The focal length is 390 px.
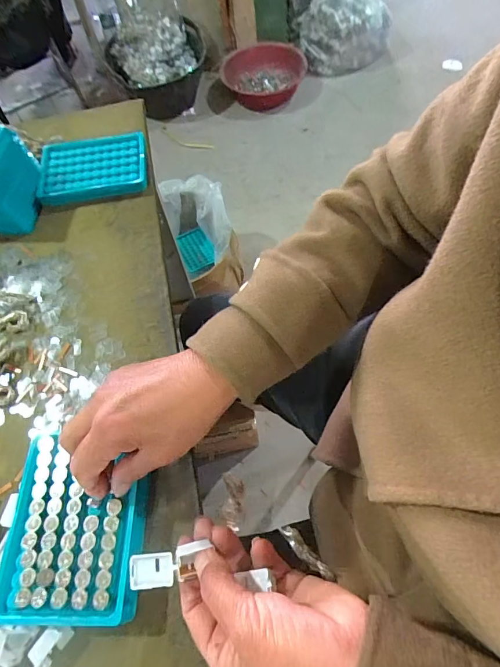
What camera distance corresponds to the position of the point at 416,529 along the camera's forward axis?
19.6cm

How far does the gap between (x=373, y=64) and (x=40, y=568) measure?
85.90 inches

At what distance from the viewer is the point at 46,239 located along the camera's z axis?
46.8 cm

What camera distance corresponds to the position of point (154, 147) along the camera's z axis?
1.554m

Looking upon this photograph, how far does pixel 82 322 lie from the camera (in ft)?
1.345

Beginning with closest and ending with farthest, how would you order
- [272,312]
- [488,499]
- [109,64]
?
1. [488,499]
2. [272,312]
3. [109,64]

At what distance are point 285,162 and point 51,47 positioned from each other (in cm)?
97.7

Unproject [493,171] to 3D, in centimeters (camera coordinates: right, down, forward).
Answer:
(10.2, -6.8, 16.4)

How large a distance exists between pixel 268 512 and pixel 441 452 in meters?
0.860

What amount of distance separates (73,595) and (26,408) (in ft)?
0.562

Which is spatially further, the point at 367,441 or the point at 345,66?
the point at 345,66

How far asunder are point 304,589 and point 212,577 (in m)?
0.062

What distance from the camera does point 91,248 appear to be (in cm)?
45.3

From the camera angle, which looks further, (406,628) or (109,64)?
(109,64)

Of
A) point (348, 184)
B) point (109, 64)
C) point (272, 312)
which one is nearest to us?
point (272, 312)

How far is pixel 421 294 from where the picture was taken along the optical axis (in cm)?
19.8

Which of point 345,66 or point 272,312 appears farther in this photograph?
point 345,66

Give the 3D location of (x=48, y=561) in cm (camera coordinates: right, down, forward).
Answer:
(-14.3, 16.1, 27.9)

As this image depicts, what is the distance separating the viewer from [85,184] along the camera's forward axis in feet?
1.563

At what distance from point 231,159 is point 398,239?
1410 millimetres

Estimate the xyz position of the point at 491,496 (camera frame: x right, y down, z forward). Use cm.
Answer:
(10.9, 7.3, 17.7)

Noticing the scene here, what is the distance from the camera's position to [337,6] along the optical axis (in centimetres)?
167.4

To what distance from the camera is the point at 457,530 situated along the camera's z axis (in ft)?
0.593
